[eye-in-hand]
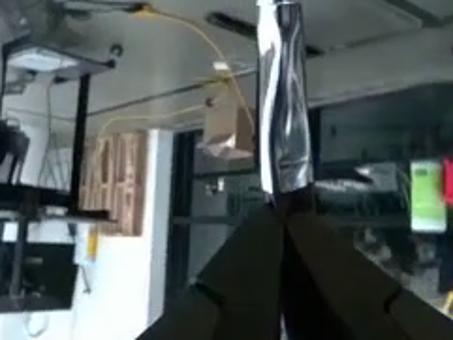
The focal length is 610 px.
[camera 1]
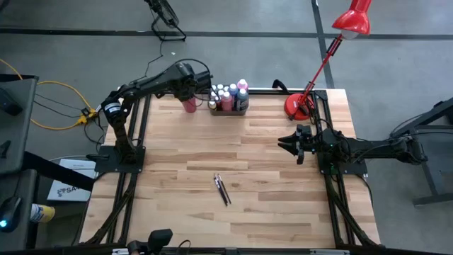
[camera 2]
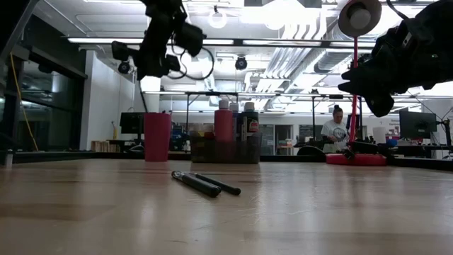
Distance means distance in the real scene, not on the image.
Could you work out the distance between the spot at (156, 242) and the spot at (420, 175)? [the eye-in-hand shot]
roughly 3.02 m
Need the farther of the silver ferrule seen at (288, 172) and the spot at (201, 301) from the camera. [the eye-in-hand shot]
the silver ferrule seen at (288, 172)
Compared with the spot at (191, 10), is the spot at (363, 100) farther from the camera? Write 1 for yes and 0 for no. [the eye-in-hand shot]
1
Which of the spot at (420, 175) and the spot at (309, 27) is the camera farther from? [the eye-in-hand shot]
the spot at (309, 27)
